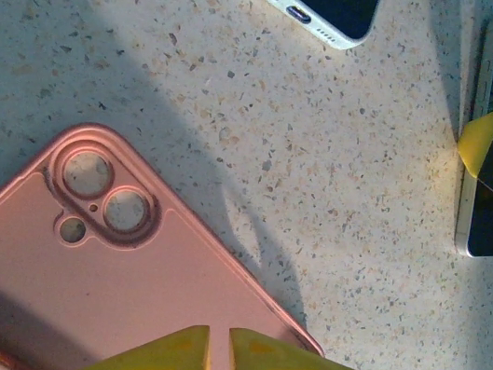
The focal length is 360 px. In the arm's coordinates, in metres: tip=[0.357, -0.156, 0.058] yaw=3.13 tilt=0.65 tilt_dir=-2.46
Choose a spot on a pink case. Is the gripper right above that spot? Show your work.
Pink case: pixel (102, 280)
Going straight down, the gripper lands at: (155, 299)
Gap right in the image ≈ -0.019 m
Gap up in the image ≈ 0.010 m
Image right, in the arm's axes = (cos(yaw), sin(yaw)) = (cos(3.13), sin(3.13)) = (-1.000, 0.012)
Image up, in the arm's axes = (-sin(yaw), cos(yaw)) = (-0.012, -1.000)
Move = gap right · image right + gap up · image up = -0.019 · (-1.000, 0.012) + 0.010 · (-0.012, -1.000) = (0.019, -0.010) m
Target = tip + move = (0.357, -0.156) + (0.019, -0.010) = (0.376, -0.166) m
Distance to move = √(0.019² + (-0.010)²) = 0.021 m
Lined up (within 0.02 m)? 0.021 ≥ 0.02, so no
